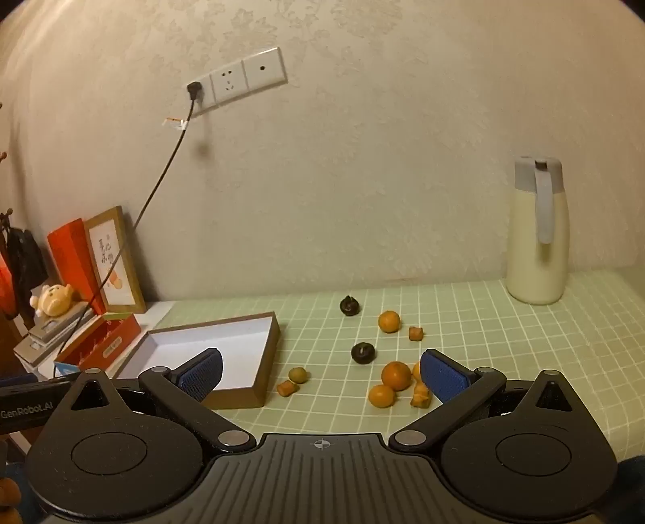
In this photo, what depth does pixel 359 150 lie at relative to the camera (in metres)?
0.573

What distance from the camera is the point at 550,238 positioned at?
1.235 ft

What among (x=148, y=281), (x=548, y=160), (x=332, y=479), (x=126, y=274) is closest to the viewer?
(x=332, y=479)

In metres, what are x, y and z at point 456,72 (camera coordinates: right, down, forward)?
(0.261, -0.401, 0.446)

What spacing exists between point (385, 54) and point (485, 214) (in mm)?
389

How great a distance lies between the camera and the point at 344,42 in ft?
1.539

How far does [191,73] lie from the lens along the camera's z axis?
21.90 inches

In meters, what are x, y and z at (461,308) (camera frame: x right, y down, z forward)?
(0.267, 0.059, 0.535)

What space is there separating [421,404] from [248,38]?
0.766 meters

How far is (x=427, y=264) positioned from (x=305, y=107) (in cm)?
43.1

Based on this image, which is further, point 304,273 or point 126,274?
point 126,274

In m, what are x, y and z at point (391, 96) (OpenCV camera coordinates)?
(0.136, -0.357, 0.505)

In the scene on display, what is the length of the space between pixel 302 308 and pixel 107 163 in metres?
0.769

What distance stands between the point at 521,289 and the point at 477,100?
0.380 metres

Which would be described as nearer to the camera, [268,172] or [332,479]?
[332,479]

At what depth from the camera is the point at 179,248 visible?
0.796 metres

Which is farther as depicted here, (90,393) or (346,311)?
(346,311)

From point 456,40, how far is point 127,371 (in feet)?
3.127

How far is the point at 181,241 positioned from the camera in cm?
78.3

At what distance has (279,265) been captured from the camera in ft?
2.431

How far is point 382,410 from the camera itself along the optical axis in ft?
1.232

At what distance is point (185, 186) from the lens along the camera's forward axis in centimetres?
70.2

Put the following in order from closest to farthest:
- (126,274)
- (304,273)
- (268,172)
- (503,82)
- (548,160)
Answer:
(548,160), (503,82), (268,172), (304,273), (126,274)
